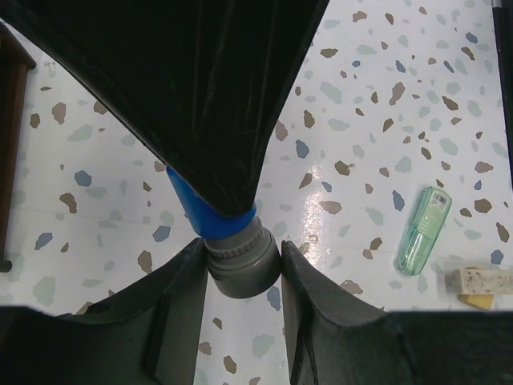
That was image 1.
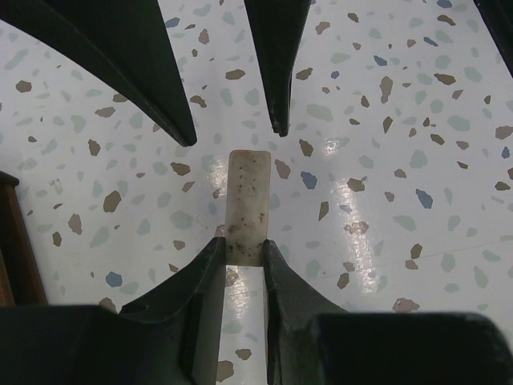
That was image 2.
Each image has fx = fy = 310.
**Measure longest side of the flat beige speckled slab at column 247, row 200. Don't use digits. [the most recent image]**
Two inches.

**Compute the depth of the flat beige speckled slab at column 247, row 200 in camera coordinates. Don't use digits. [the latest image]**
Six inches.

